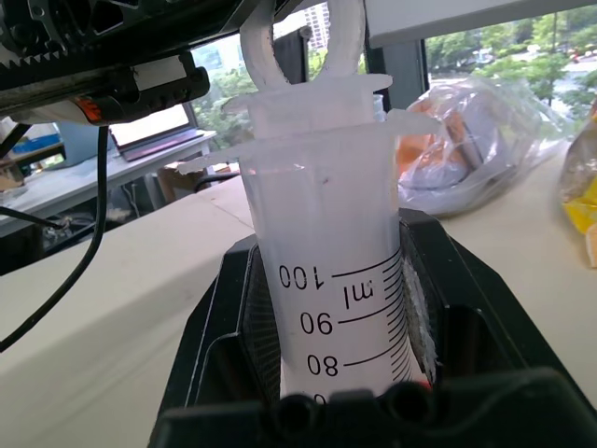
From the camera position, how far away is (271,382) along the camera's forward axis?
0.072 m

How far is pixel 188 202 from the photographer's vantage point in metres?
0.578

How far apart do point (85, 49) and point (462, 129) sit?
332mm

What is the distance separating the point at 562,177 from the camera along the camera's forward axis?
28.2 cm

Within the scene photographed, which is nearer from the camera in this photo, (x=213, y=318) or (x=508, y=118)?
(x=213, y=318)

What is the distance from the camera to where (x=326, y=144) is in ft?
0.226

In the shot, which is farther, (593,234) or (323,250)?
(593,234)

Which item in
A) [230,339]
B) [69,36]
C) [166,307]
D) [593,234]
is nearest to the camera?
[230,339]

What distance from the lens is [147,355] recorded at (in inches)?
10.83

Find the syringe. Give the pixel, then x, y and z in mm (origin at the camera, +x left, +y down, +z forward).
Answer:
[326, 270], at (-7, 9, 74)

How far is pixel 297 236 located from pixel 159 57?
0.240 ft

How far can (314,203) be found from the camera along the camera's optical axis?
7.2 centimetres

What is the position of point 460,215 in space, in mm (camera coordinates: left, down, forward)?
(-170, -8, 372)

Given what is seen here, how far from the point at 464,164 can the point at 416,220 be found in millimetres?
296

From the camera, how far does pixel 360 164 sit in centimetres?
7.1

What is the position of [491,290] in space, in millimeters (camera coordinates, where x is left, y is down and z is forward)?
(-34, 12, 63)

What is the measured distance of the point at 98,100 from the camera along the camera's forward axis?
0.103m

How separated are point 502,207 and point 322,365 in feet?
1.172
